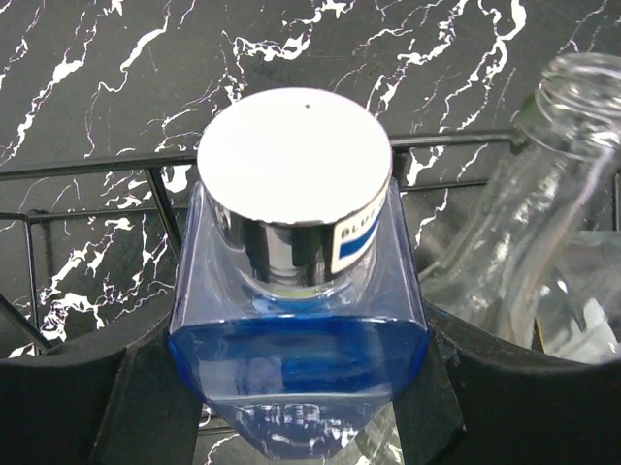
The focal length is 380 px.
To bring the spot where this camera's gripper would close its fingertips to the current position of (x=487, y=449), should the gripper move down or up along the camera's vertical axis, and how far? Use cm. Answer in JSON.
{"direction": "down", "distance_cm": 1.9}

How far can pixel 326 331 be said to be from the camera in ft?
0.280

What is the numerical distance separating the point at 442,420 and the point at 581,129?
0.082m

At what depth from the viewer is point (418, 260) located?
0.340 metres

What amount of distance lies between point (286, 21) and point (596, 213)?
1.082 ft

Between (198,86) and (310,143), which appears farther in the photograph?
(198,86)

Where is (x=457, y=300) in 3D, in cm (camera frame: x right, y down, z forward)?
(6.3, 2.7, 15.6)

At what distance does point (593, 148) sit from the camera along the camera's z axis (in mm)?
100

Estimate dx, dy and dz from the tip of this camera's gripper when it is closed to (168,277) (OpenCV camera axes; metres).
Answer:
(-0.114, 0.018, 0.177)

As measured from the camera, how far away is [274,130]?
7.0cm

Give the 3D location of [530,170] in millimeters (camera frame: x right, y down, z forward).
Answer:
(68, -19, 113)

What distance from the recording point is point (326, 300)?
0.280 ft

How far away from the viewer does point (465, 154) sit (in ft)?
1.113

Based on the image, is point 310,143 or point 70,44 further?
point 70,44

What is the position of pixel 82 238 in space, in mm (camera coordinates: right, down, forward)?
(-188, 3, 321)

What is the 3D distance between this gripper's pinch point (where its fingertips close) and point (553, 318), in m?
0.130

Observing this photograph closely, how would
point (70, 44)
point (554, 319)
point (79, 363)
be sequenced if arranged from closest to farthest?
point (79, 363)
point (554, 319)
point (70, 44)

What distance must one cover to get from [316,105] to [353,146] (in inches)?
0.45

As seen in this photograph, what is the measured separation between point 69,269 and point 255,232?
0.320 metres

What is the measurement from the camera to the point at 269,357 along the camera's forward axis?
90mm

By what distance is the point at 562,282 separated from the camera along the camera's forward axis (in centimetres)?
18.0

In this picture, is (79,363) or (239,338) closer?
(79,363)

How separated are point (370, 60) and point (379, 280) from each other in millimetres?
295

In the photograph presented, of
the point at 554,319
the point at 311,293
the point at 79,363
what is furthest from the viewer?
the point at 554,319

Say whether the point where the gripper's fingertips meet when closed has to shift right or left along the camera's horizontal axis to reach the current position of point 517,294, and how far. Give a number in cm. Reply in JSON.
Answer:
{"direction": "right", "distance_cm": 8.4}

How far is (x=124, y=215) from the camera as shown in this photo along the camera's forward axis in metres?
0.323

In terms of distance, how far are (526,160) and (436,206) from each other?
233 millimetres
